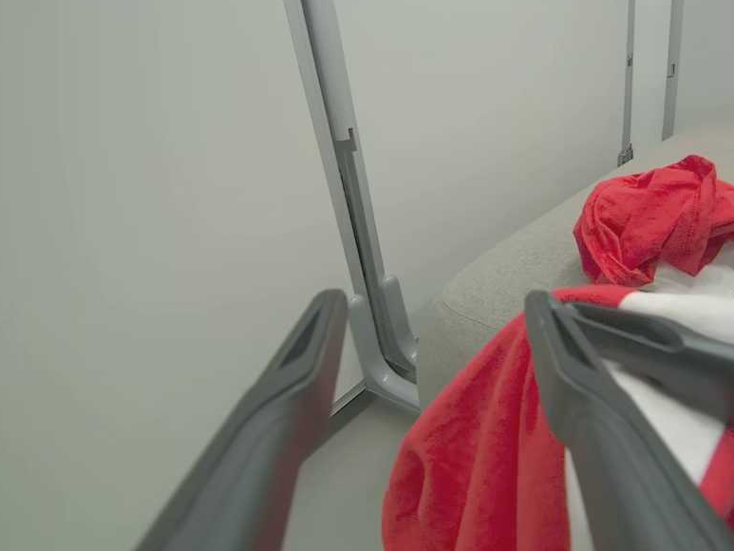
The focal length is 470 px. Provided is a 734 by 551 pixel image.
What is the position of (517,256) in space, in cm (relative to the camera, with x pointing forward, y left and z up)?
(54.8, -18.4, 2.3)

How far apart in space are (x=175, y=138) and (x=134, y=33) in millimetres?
110

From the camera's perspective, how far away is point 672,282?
384 mm

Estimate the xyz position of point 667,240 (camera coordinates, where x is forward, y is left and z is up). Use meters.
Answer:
(0.370, -0.264, 0.031)

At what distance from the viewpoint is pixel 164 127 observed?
0.557 meters

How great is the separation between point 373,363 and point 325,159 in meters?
0.371

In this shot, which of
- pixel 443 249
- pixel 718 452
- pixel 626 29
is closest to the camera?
pixel 718 452

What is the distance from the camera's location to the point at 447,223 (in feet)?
2.981

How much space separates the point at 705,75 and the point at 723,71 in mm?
41

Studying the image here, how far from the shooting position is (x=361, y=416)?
2.879ft

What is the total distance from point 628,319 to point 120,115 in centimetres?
56.0

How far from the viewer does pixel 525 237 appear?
59.3 cm

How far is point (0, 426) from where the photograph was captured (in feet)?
1.711

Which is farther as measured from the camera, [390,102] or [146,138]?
[390,102]

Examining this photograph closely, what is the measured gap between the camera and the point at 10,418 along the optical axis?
0.527m

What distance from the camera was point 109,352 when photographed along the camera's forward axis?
1.882 ft

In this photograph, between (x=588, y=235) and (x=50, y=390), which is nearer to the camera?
(x=588, y=235)

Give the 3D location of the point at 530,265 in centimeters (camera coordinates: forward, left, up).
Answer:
(51.3, -18.9, 1.1)

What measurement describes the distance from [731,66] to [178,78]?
1.221 metres

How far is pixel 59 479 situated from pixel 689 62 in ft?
4.933

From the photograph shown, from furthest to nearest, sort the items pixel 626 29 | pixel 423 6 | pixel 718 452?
pixel 626 29, pixel 423 6, pixel 718 452

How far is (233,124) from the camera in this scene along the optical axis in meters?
0.606

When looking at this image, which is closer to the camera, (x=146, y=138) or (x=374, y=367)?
(x=146, y=138)
